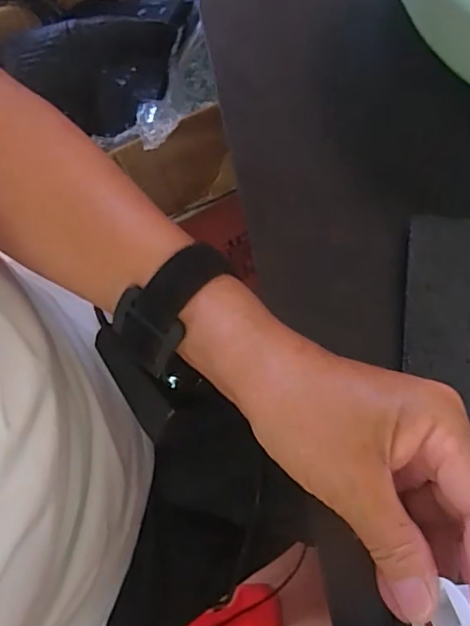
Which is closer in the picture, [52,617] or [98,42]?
[52,617]

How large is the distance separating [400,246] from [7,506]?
229 mm

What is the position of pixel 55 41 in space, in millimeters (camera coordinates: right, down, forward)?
(-178, -272, 526)

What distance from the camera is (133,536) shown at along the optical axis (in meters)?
0.374

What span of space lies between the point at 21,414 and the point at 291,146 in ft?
0.678

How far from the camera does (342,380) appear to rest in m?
0.212

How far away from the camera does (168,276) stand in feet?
0.772

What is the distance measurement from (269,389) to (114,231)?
0.107m

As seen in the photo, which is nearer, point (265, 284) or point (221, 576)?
point (265, 284)

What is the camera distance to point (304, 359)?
217 millimetres

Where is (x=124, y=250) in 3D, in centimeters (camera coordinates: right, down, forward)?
(-5.1, -3.0, 24.8)

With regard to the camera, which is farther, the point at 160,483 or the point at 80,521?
the point at 160,483

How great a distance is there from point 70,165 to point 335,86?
16.3cm

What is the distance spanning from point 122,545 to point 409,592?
0.216 m

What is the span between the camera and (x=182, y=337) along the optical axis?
236 mm

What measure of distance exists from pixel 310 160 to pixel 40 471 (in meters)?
0.221

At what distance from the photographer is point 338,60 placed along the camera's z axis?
0.311 meters

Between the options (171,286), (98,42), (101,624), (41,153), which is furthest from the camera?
(98,42)

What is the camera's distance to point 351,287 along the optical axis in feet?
0.890

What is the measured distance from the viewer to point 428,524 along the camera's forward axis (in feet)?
0.715

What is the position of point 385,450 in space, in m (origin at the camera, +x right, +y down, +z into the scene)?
(0.057, 0.052, 0.198)

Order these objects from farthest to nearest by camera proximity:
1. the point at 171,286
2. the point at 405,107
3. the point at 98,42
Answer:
the point at 98,42 > the point at 405,107 > the point at 171,286

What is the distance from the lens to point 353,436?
199 millimetres
